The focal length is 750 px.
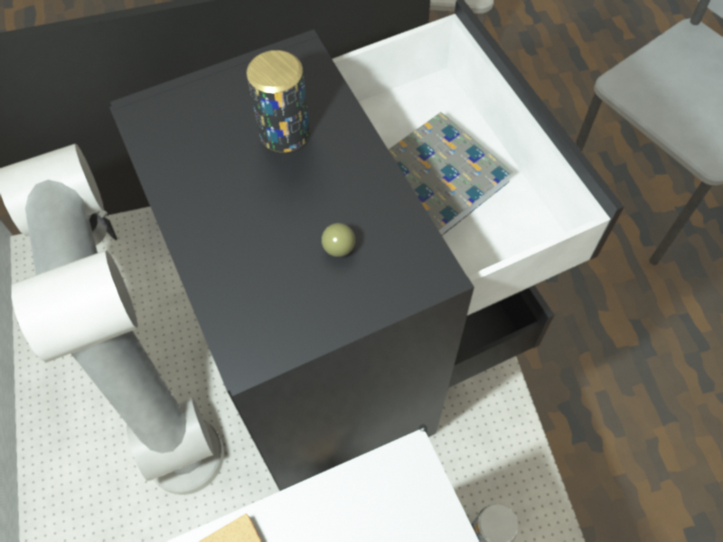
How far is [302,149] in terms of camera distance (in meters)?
0.977

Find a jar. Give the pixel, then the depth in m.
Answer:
(495,524), 1.206 m

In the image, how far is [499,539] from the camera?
3.920 feet

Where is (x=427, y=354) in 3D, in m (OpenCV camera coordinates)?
(0.088, 0.112, 1.005)

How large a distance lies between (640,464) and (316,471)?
1.141 m

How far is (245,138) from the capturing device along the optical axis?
987mm

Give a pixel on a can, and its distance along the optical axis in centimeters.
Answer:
(279,100), 88.3 centimeters

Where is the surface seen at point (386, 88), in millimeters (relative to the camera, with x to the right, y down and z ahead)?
(40, -296, 1208)

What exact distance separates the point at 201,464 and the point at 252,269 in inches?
24.22

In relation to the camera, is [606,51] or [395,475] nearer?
[395,475]

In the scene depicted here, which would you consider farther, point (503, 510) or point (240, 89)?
point (503, 510)

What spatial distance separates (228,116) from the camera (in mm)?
1005

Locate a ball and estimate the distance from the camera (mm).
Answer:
[338,239], 869 mm

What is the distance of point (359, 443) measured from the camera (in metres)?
1.230

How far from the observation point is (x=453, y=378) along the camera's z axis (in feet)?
4.115

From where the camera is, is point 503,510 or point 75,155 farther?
point 503,510

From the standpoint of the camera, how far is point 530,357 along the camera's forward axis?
2165 mm

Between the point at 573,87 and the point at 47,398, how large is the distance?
201.4cm

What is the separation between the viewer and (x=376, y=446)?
1.297 m

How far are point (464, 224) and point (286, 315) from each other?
350 millimetres
